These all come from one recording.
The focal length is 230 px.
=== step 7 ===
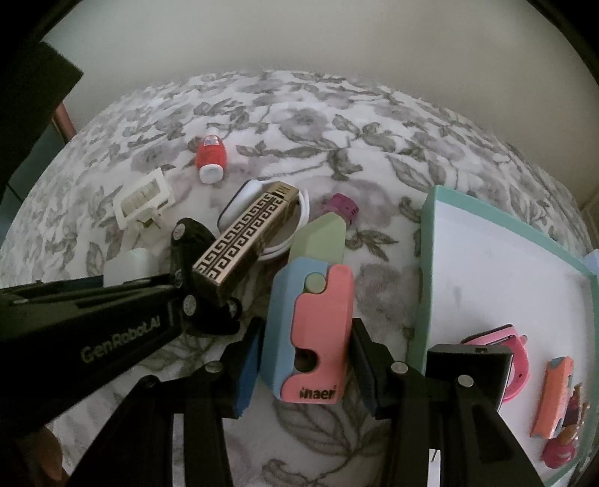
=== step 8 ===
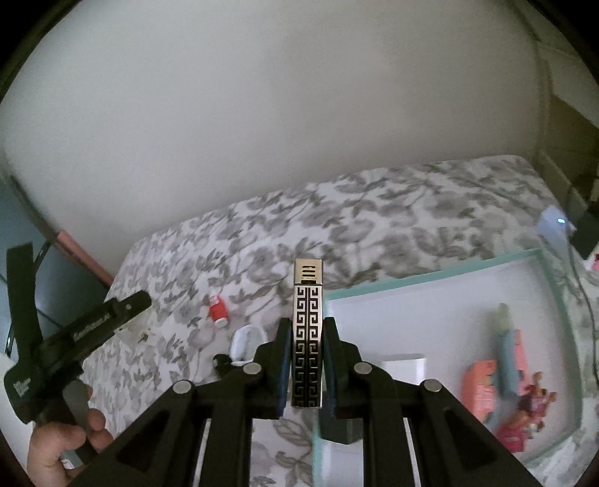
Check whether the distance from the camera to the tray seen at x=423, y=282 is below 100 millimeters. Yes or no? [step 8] No.
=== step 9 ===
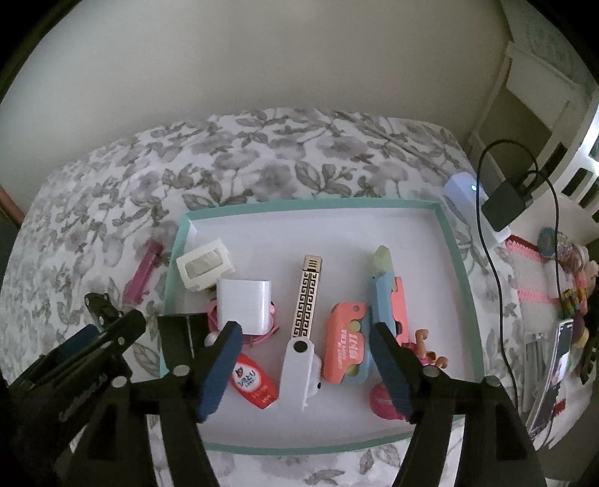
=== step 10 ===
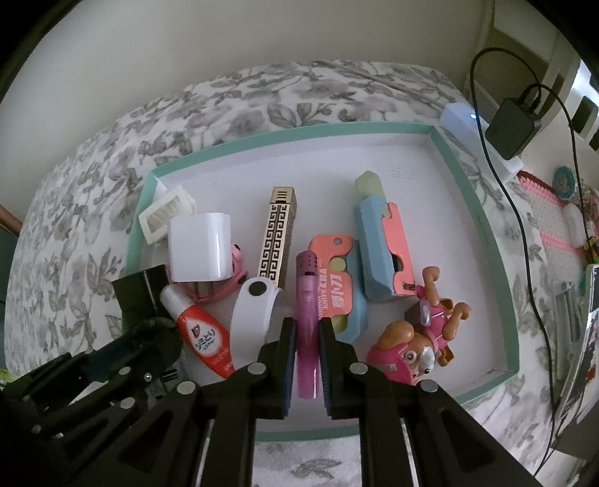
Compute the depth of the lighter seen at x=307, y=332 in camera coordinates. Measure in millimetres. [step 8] 110
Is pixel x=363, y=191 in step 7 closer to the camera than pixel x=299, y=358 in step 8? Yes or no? No.
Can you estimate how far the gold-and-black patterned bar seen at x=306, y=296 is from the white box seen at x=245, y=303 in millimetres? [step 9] 54
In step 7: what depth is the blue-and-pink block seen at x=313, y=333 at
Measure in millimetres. 100
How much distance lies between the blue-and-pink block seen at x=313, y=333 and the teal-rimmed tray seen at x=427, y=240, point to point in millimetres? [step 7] 89
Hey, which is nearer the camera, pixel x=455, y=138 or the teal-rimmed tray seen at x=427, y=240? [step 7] teal-rimmed tray seen at x=427, y=240
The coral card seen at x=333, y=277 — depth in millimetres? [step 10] 140
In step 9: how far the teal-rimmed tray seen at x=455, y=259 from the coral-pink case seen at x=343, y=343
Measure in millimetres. 153
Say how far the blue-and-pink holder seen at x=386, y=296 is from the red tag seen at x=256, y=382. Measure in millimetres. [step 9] 127
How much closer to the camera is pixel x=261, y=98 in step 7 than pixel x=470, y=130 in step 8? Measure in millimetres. 66
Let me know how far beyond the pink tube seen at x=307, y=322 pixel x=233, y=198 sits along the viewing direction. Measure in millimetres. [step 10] 73
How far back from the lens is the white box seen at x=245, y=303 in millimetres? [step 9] 168
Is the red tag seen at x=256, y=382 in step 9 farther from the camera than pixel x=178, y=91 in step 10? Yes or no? No.
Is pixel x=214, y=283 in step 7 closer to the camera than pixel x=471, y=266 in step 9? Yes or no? Yes.
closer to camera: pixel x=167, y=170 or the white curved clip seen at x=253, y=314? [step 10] white curved clip seen at x=253, y=314
